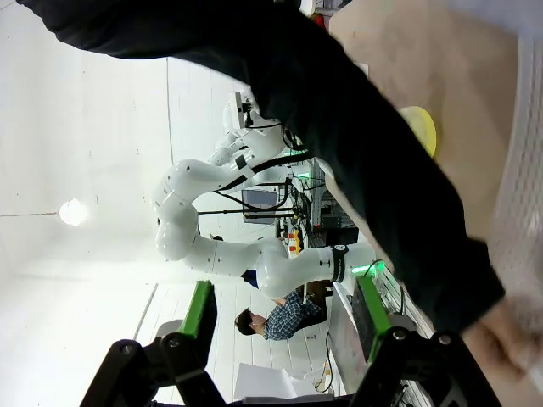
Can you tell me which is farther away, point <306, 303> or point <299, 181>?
point <306, 303>
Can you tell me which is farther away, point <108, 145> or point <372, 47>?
point <108, 145>
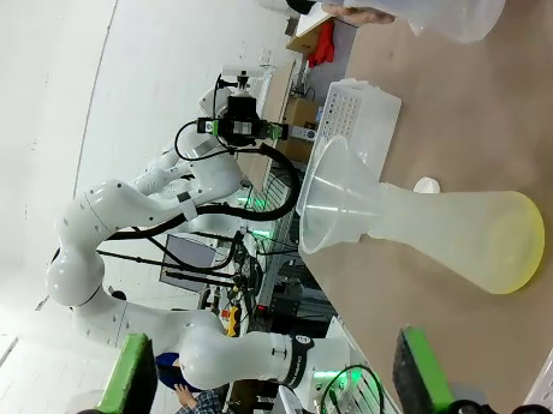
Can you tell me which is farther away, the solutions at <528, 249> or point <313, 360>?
point <313, 360>
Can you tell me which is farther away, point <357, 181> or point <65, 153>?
point <65, 153>
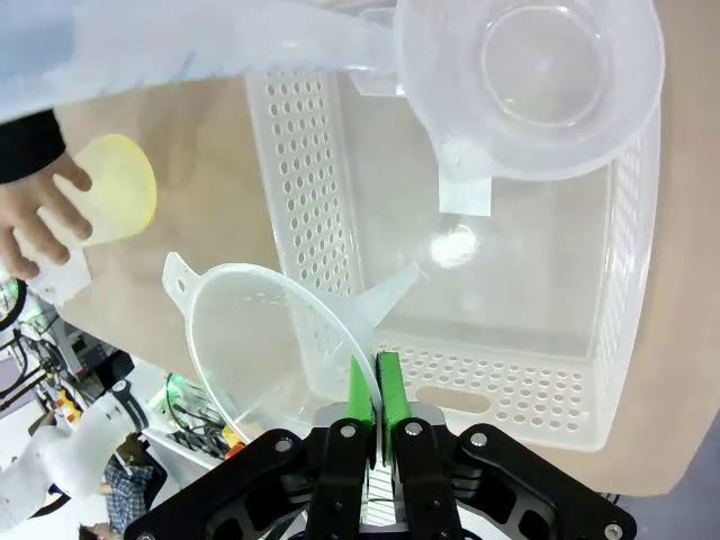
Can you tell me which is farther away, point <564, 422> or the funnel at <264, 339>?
point <564, 422>
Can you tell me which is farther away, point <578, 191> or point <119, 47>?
point <578, 191>
